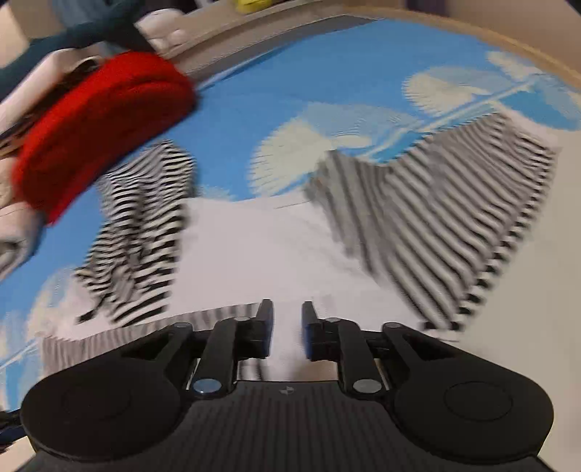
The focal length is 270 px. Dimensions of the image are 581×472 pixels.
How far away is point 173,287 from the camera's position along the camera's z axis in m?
0.289

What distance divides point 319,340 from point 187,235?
273mm

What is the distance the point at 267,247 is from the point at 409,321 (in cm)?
15.3

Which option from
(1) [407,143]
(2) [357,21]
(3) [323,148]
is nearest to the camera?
(1) [407,143]

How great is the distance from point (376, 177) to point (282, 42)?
81.9cm

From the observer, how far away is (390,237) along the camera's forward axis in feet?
0.767

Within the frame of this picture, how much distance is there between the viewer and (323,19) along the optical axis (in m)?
0.882

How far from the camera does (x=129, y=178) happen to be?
0.419 meters

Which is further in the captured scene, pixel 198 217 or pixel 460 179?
pixel 198 217

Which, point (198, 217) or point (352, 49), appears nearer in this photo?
point (198, 217)

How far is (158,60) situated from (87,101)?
0.738ft

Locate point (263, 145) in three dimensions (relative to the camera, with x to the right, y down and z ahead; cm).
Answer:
(-3.9, -15.6, 40.8)

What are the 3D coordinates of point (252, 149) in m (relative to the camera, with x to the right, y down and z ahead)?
(-0.057, -0.150, 0.411)

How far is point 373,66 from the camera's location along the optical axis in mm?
478

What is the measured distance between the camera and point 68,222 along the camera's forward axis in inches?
20.78

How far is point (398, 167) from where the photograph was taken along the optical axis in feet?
0.941

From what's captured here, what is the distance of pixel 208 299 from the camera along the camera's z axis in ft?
0.860

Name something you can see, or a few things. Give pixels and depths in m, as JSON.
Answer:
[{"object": "striped hood", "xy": [145, 203], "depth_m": 0.395}]
